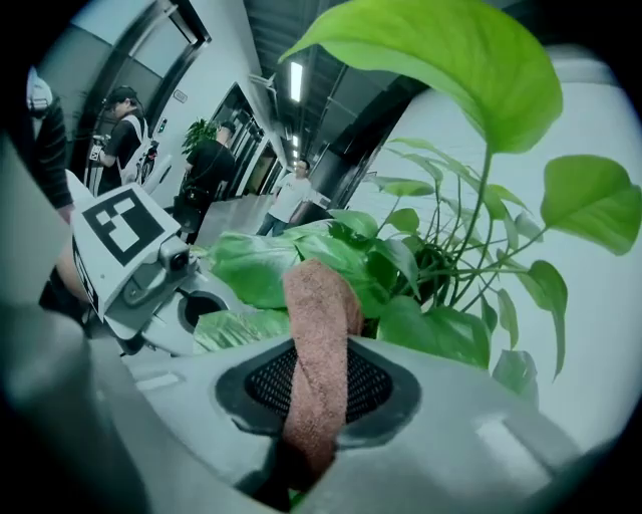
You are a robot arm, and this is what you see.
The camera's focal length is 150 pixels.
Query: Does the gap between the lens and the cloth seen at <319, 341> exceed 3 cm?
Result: Yes
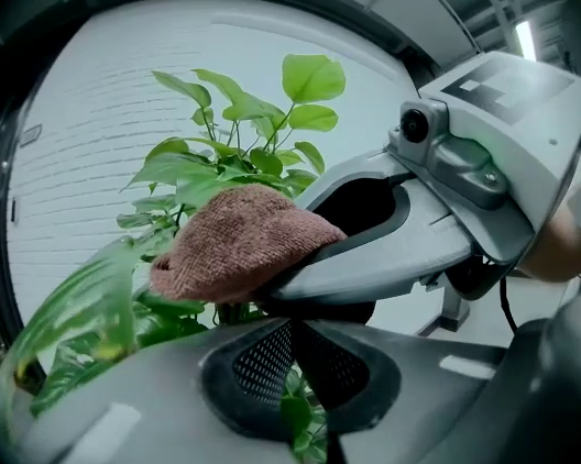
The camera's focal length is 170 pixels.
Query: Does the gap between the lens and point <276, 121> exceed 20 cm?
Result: Yes
